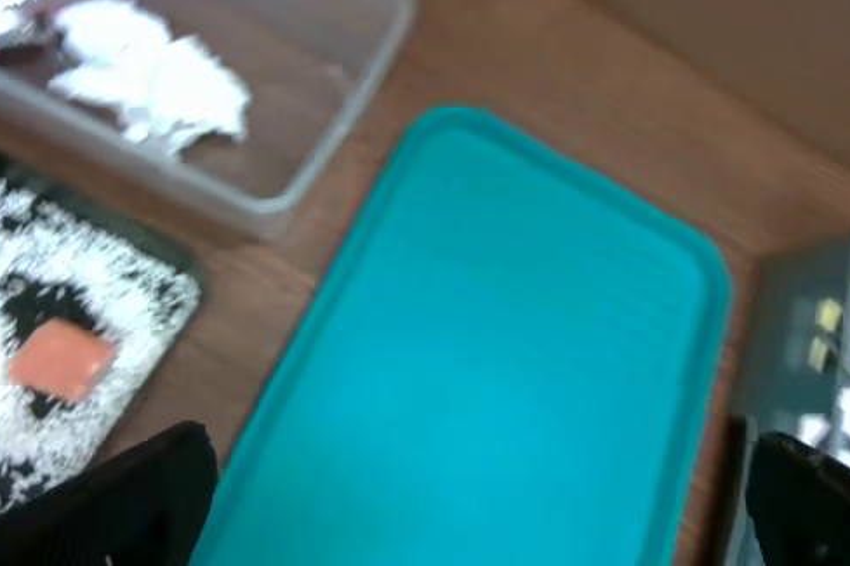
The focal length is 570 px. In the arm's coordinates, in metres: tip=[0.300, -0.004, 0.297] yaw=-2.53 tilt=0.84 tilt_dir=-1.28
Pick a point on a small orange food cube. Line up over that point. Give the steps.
Small orange food cube: pixel (61, 360)
Going straight down, the gripper lands at: (328, 450)
Error right in the picture ≈ -0.151 m
Error up in the picture ≈ 0.046 m
Picture right, in the arm's axes = (cos(yaw), sin(yaw)) = (cos(-2.53), sin(-2.53)) = (-0.819, -0.574)
Picture up, in the arm's axes = (-sin(yaw), cos(yaw)) = (0.574, -0.819)
Move = error right × picture right + error up × picture up = -0.151 × (-0.819, -0.574) + 0.046 × (0.574, -0.819) = (0.150, 0.049) m
Target = tip + move = (0.300, -0.004) + (0.150, 0.049) = (0.450, 0.045) m
Distance to move = √(0.150² + 0.049²) = 0.158 m
Lined up already (within 0.02 m)? 0.158 ≥ 0.02, so no
